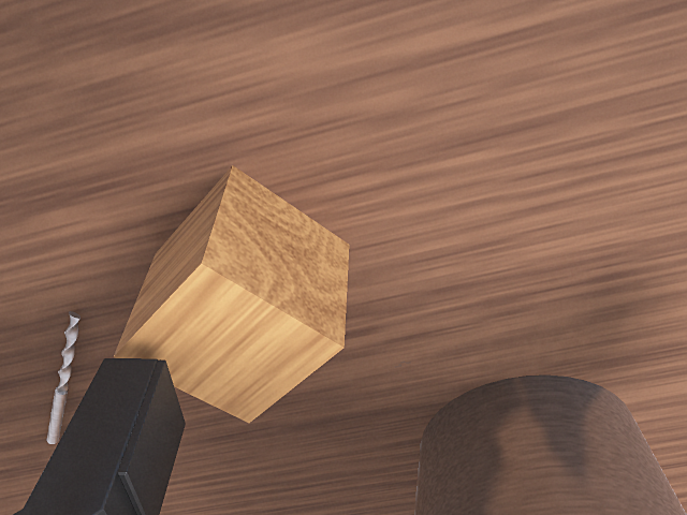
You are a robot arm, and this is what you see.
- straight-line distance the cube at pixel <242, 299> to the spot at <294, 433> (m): 0.086
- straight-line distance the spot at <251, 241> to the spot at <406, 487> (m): 0.117
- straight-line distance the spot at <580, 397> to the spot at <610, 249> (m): 0.043
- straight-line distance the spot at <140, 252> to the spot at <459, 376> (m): 0.084
